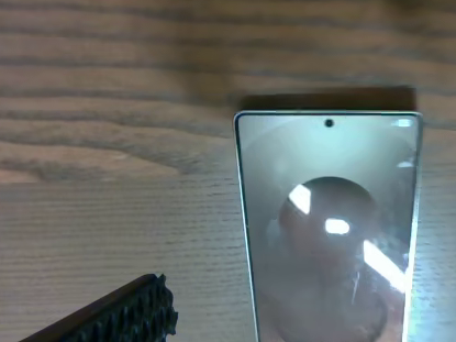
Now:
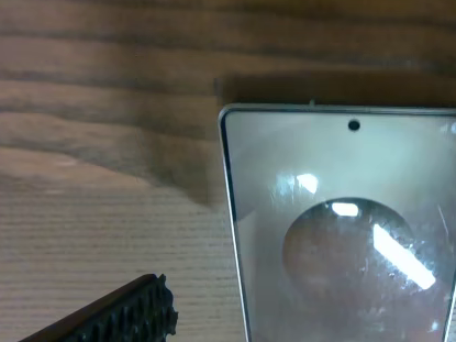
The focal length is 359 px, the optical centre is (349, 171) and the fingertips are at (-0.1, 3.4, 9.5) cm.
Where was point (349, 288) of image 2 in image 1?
[332, 250]
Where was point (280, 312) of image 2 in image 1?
[279, 271]
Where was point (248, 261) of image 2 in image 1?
[254, 230]
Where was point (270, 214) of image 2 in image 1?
[270, 191]
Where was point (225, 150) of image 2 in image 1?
[238, 142]
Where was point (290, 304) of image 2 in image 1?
[287, 263]
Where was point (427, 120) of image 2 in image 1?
[381, 118]
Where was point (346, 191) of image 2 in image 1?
[325, 172]
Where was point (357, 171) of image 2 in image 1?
[332, 156]
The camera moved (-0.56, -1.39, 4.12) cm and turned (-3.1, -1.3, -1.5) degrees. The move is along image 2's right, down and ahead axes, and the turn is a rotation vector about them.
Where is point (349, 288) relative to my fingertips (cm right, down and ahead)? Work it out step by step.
Same point in image 1: (332, 250)
Lens distortion: small
With the camera's turn undone = (332, 250) rotated by (3.1, 1.3, 1.5) degrees = (339, 229)
Parallax in y = 229 − 288 = -59 px
Pixels from centre = 229 − 171 = 58 px
Depth = (focal length × move down − pixels from centre × move ahead) ÷ parallax = (359 × (-1.39) − 58 × 4.12) ÷ (-59) = (-499.01 − 238.96) ÷ (-59) = -737.97 ÷ (-59) = 12.5 cm
Right of the camera = (x − centre x) × depth ÷ focal length = (349 − 349) × 12.5 ÷ 359 = 0.0 cm
Down from the camera = (y − centre y) × depth ÷ focal length = (288 − 171) × 12.5 ÷ 359 = 4.1 cm
Offset = (right, down, depth) − fingertips = (0.0, 4.1, 12.5) − (-0.1, 3.4, 9.5) = (0.1, 0.7, 3.0) cm
Is that point where the fingertips would close? no
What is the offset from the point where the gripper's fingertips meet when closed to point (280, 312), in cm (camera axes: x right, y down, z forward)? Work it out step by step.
Same point in image 1: (279, 271)
Lens distortion: small
With the camera's turn undone = (279, 271) rotated by (3.1, 1.3, 1.5) degrees = (286, 248)
Parallax in y = 248 − 312 = -64 px
Pixels from centre = 248 − 171 = 77 px
Depth = (focal length × move down − pixels from centre × move ahead) ÷ parallax = (359 × (-1.39) − 77 × 4.12) ÷ (-64) = (-499.01 − 317.24) ÷ (-64) = -816.25 ÷ (-64) = 12.8 cm
Right of the camera = (x − centre x) × depth ÷ focal length = (280 − 349) × 12.8 ÷ 359 = -2.5 cm
Down from the camera = (y − centre y) × depth ÷ focal length = (312 − 171) × 12.8 ÷ 359 = 5.0 cm
Offset = (right, down, depth) − fingertips = (-2.5, 5.0, 12.8) − (-0.1, 3.4, 9.5) = (-2.4, 1.6, 3.3) cm
Is that point where the fingertips would close? no
